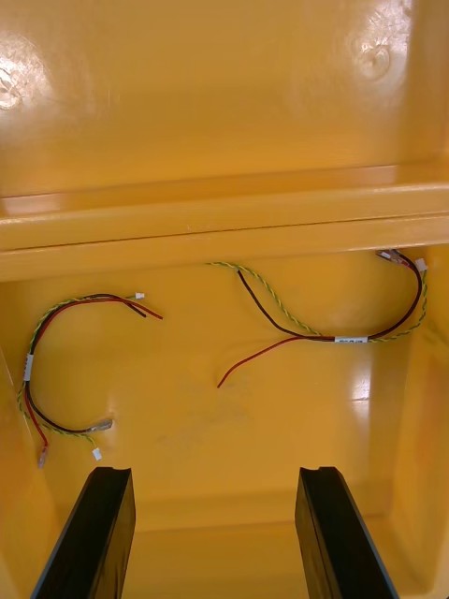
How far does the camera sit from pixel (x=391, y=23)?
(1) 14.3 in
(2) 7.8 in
(2)
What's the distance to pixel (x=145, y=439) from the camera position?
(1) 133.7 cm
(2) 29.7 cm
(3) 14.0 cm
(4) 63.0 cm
(2)
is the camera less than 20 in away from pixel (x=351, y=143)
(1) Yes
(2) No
(1)
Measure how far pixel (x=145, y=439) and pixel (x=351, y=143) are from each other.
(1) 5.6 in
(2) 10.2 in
(2)
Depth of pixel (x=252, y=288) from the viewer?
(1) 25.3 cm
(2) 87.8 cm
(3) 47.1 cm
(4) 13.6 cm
(1)
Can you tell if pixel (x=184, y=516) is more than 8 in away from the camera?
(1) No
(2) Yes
(2)
